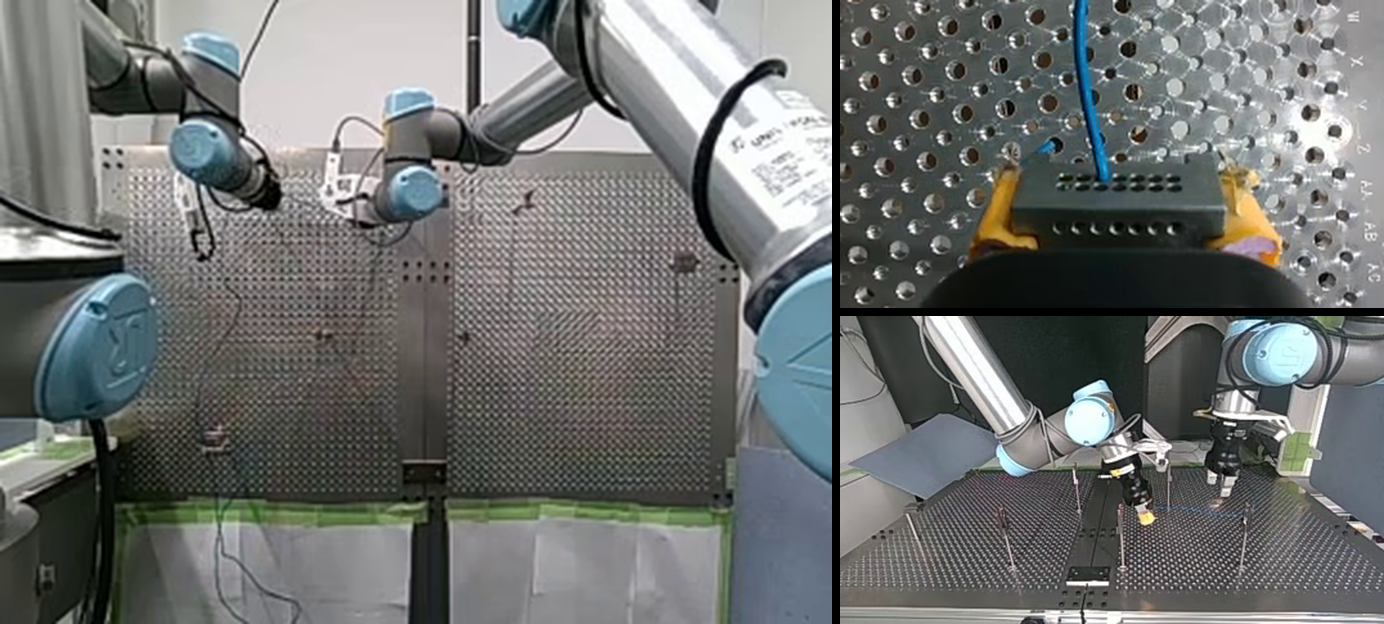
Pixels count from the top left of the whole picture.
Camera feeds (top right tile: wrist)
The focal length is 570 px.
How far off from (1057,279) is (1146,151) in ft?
0.63

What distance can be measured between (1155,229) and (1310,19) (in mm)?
186

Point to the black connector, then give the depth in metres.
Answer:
[1125, 197], 0.114 metres

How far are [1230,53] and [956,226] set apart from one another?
15.3 cm

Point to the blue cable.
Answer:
(1082,43)

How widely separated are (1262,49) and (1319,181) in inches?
2.68

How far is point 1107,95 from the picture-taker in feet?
0.88

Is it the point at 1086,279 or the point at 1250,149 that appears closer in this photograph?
the point at 1086,279

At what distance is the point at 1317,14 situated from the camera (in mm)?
262

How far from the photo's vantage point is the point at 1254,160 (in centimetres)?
27.0

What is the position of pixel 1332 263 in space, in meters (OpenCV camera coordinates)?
(0.105, 0.052, 0.274)

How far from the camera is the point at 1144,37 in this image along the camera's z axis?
264 mm

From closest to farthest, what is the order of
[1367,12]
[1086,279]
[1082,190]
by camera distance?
[1086,279] < [1082,190] < [1367,12]

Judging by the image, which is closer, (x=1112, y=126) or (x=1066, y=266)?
(x=1066, y=266)

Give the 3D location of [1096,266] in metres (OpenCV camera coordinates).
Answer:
(-0.002, 0.016, 0.084)

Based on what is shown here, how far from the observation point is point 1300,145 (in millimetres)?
269

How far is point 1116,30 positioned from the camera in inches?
10.39

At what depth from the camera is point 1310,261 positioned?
0.902 feet

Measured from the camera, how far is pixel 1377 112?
0.875 feet
